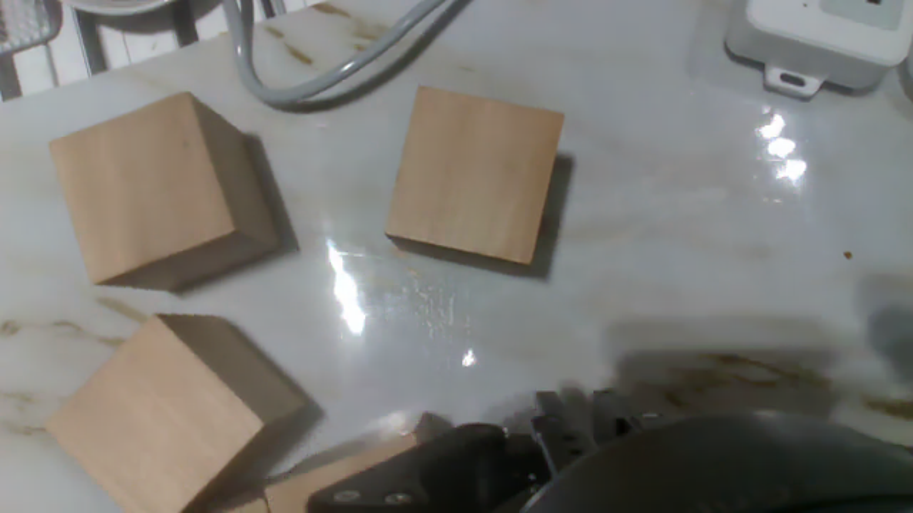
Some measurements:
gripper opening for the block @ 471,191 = 6 cm.
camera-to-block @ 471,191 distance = 25 cm.
